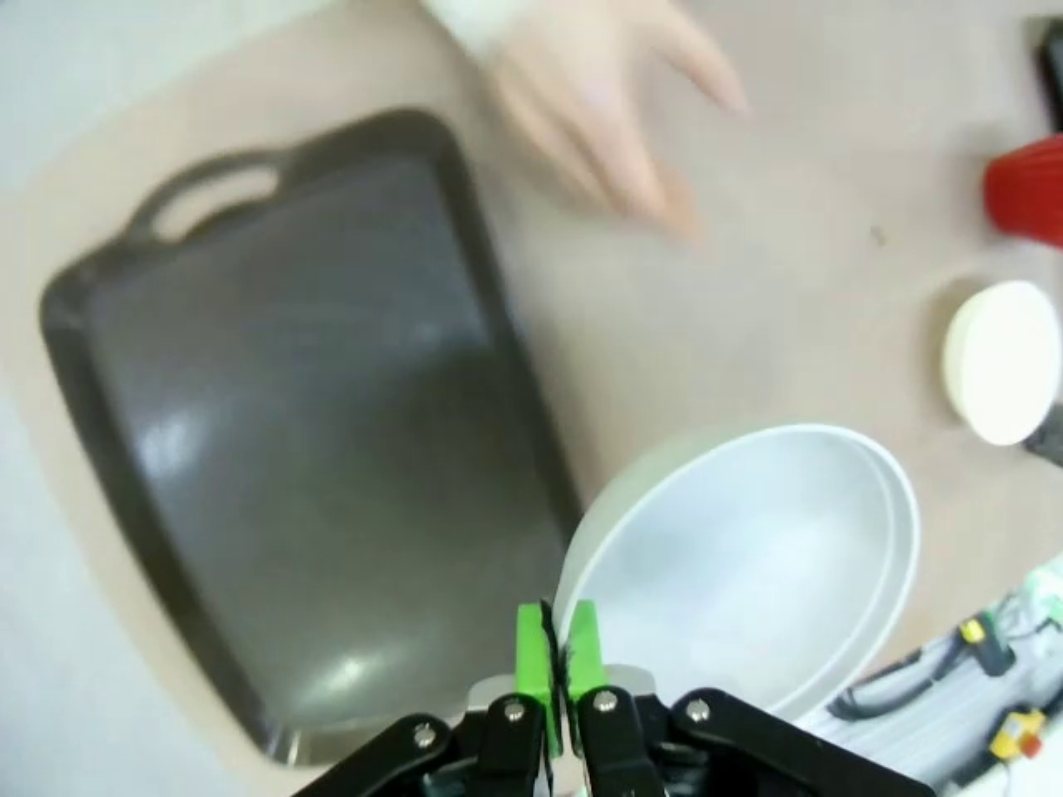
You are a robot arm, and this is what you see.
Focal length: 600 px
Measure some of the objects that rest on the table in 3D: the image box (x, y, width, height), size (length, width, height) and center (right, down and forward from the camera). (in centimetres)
1. black baking tray: [40, 110, 538, 654], [38.1, 28.4, 2.1], [-12.7, 5.2, 33.7] cm

